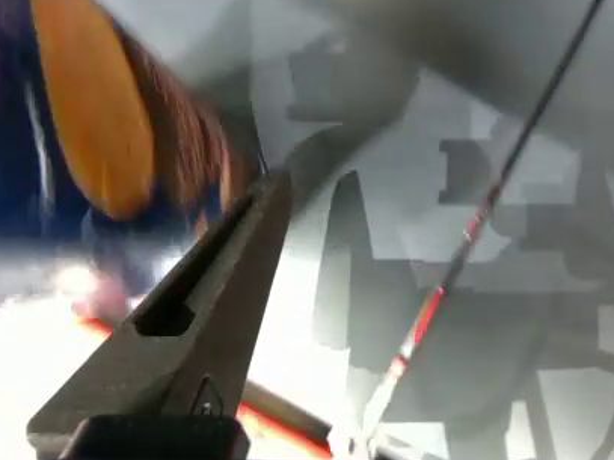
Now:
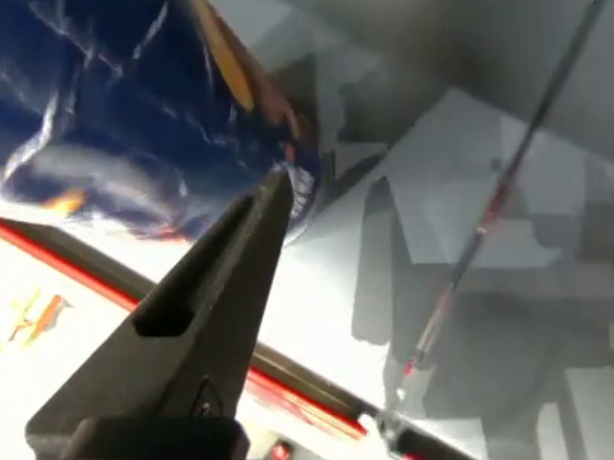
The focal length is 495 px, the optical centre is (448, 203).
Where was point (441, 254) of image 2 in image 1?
[425, 253]
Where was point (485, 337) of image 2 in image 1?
[467, 345]
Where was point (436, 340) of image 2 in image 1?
[415, 346]
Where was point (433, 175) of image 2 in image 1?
[420, 170]
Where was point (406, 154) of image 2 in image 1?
[392, 146]
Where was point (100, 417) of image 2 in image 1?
on the gripper
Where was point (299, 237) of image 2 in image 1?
hidden
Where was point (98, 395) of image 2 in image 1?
on the gripper
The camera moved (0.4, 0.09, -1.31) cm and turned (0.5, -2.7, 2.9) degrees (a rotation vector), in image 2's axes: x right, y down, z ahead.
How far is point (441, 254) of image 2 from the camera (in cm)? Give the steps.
Same point in image 1: (425, 253)
Lens distortion: small
Corrected for the turn = (425, 253) rotated by (-0.5, 2.7, -2.9) degrees = (451, 258)
Parallax in x = 451 − 441 = 10 px
Pixels from centre = 451 − 448 = 3 px
Depth = (focal length × move right − pixels from centre × move ahead) ÷ parallax = (495 × 0.4 − 3 × (-1.31)) ÷ 10 = (198 − (-3.93)) ÷ 10 = 201.93 ÷ 10 = 20.2 cm
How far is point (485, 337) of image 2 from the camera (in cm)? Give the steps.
Same point in image 1: (467, 345)
Lens distortion: small
Corrected for the turn = (467, 345) rotated by (-0.5, 2.7, -2.9) degrees = (498, 348)
Parallax in x = 498 − 485 = 13 px
Pixels from centre = 498 − 448 = 50 px
Depth = (focal length × move right − pixels from centre × move ahead) ÷ parallax = (495 × 0.4 − 50 × (-1.31)) ÷ 13 = (198 − (-65.5)) ÷ 13 = 263.5 ÷ 13 = 20.3 cm
